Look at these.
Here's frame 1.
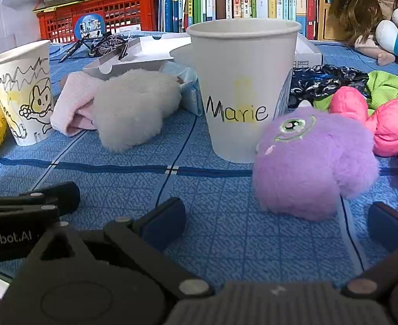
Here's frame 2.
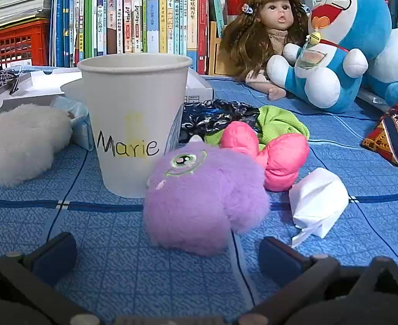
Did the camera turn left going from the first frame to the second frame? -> No
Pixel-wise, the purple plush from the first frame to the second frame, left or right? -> Left
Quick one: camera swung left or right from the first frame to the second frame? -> Right
